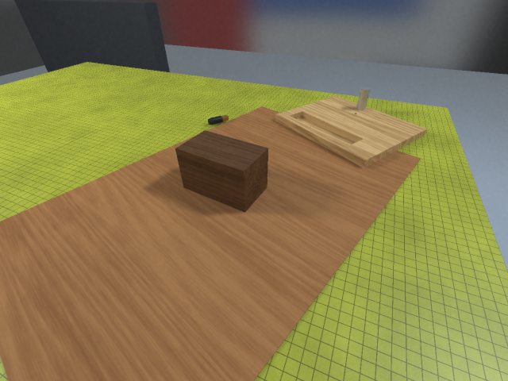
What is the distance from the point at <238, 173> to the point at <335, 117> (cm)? 26.4cm.
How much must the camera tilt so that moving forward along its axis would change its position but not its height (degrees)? 39°.
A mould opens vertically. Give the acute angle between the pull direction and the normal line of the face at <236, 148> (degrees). 0°.
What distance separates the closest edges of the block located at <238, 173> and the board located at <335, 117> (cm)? 12.8cm.
